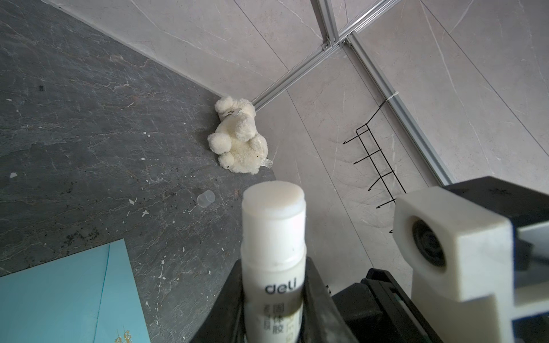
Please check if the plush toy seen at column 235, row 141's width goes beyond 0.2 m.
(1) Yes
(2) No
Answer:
2
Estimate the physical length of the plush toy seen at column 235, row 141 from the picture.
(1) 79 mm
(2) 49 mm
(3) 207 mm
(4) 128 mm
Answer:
3
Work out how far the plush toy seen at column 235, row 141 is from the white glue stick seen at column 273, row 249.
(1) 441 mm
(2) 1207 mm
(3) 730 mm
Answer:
1
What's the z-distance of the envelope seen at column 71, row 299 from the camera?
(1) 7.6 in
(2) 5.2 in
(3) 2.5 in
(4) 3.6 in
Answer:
1
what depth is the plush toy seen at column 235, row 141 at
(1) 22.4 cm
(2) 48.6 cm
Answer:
2
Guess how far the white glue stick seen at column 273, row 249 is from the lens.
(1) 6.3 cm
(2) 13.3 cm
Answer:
1
